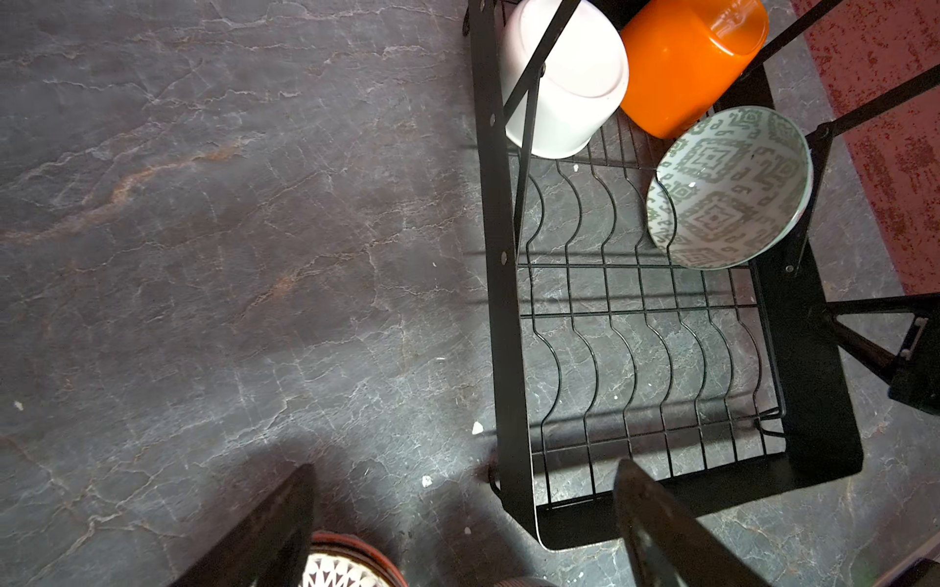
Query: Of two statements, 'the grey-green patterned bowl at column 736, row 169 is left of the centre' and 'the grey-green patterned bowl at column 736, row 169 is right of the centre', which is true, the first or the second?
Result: the second
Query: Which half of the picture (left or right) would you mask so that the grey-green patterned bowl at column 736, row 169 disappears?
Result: right
